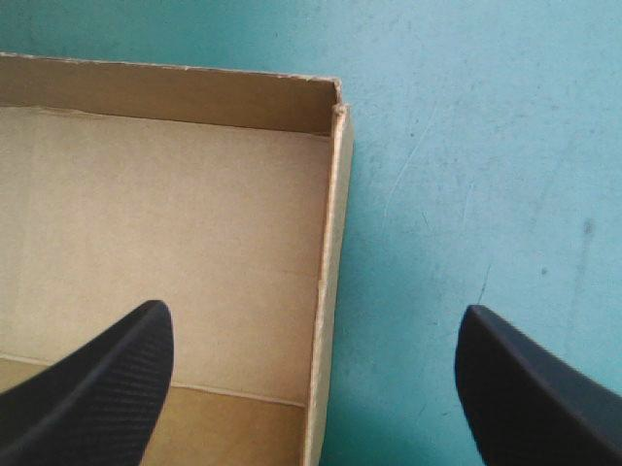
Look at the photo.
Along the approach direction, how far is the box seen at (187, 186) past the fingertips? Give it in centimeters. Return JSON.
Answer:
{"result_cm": 20.1}
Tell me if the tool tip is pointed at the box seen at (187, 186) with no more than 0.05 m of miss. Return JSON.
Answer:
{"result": false}
